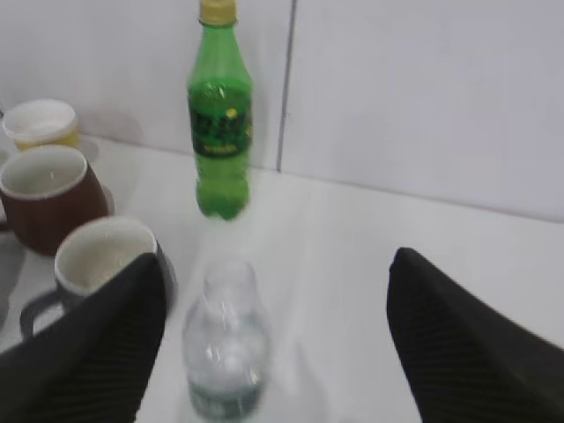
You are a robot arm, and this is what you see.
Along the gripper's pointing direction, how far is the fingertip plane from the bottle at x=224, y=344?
I'd say 7.9cm.
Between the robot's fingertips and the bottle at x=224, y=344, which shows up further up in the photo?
In the photo, the robot's fingertips appear further up.
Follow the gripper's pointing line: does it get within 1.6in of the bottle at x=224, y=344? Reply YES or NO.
NO
